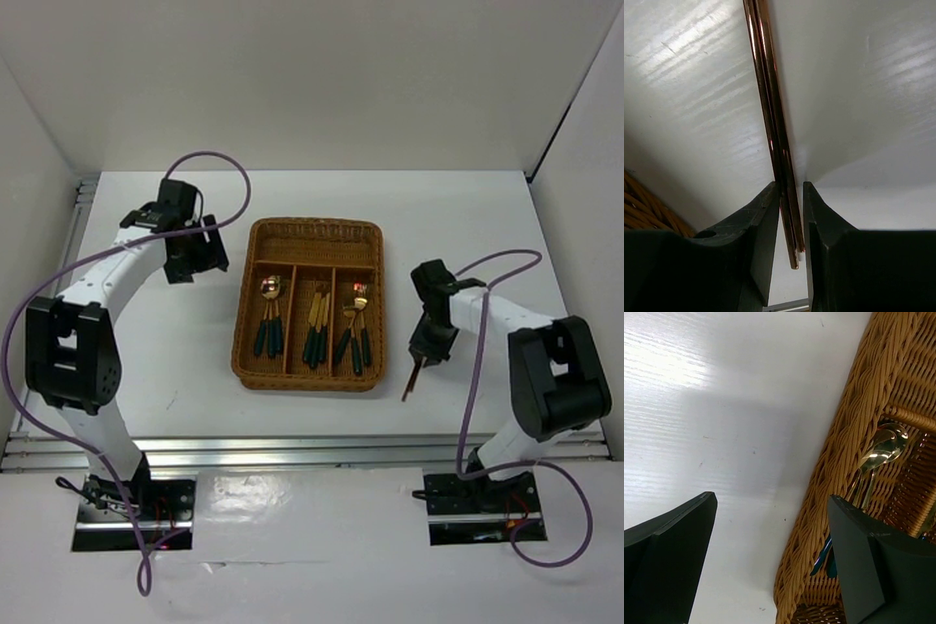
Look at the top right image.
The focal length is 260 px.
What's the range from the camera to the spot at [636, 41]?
Maybe 11.0 cm.
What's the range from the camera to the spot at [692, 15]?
Maybe 10.2 cm.
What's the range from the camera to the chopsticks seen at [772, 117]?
Maybe 12.4 cm.
